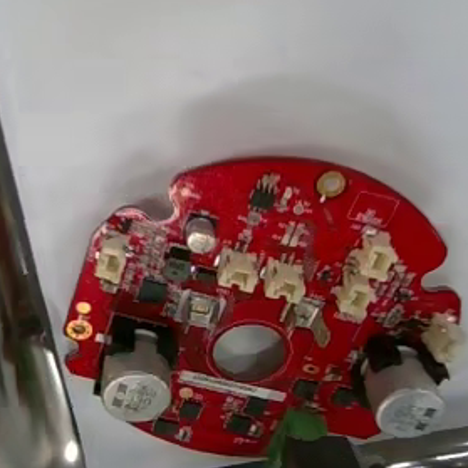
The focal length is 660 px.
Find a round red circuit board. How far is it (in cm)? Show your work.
Pixel: (262, 301)
Edge pixels: (65, 317), (459, 297)
Size in pixels = √((459 − 65)² + (317 − 297)²) = 395 px
True size ≈ 9.5 cm
Distance from the camera = focal length × true size ÷ size in pixels = 660 × 9.5 ÷ 395 = 15.9 cm
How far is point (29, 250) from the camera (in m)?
0.159
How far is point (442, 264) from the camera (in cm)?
15.1
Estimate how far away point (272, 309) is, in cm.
15.7
